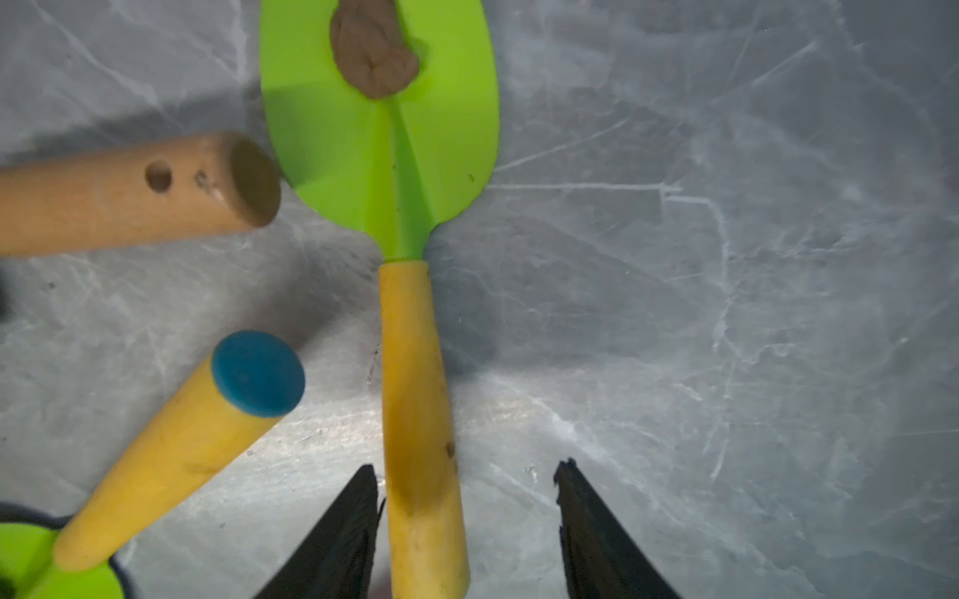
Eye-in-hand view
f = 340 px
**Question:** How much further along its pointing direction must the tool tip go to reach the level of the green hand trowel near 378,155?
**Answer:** Approx. 2.1 in.

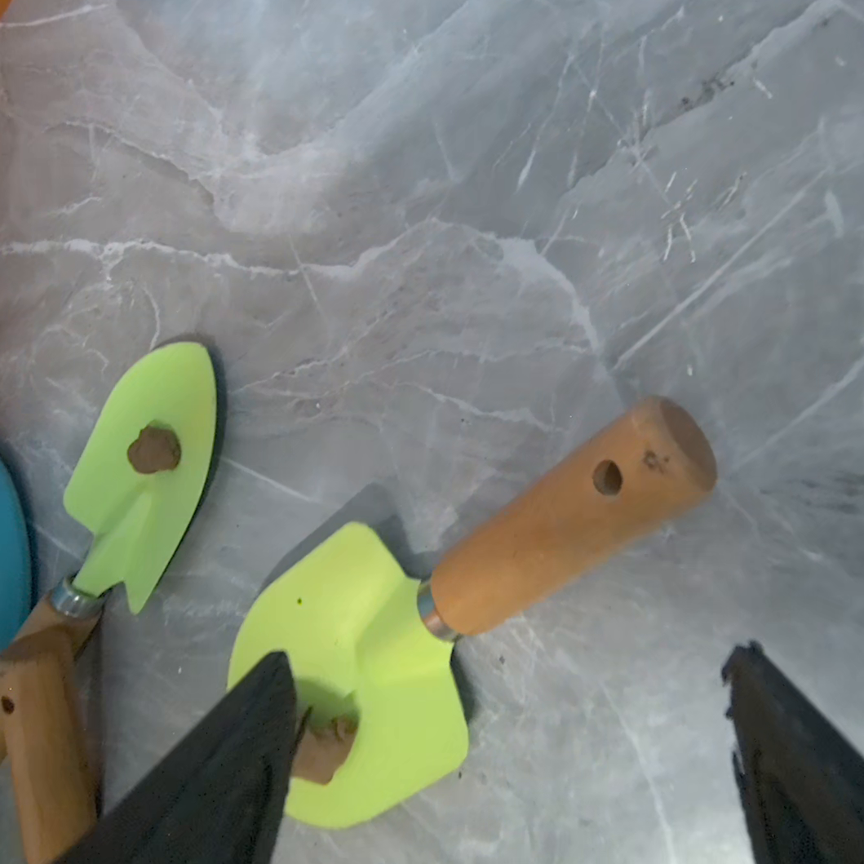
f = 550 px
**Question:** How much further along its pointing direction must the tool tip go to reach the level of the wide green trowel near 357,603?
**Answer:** Approx. 2.5 in.

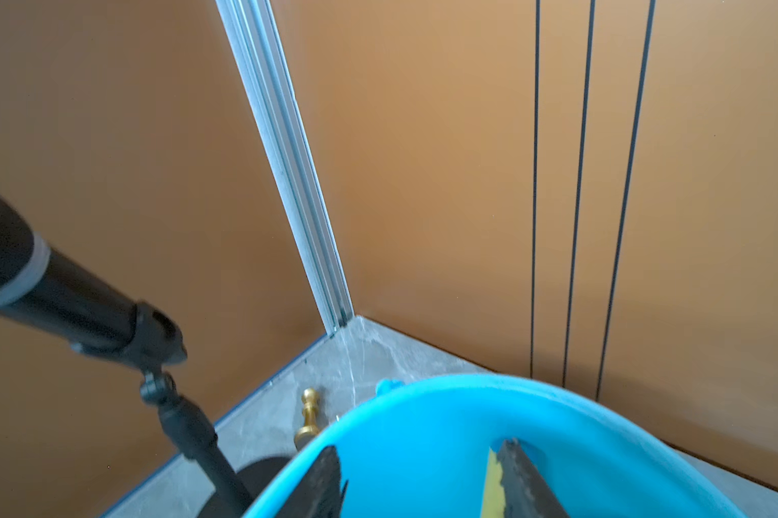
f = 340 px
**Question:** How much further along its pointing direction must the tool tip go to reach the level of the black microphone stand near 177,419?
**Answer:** Approx. 4.2 in.

